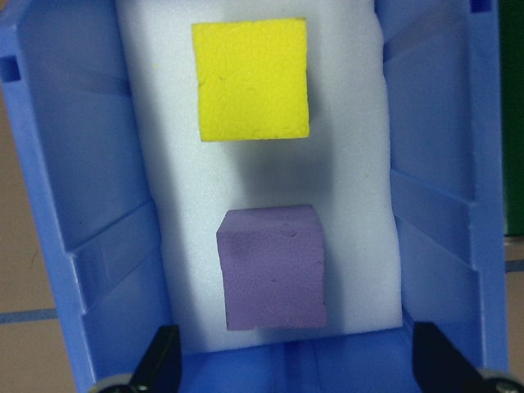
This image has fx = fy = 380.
The yellow block at (251,80) has a width of 5.6 cm.
Measured from the camera, the farther of the purple block at (273,266) and the white foam liner is the white foam liner.
From the viewpoint of this photo, the yellow block at (251,80) is 19.6 cm away.
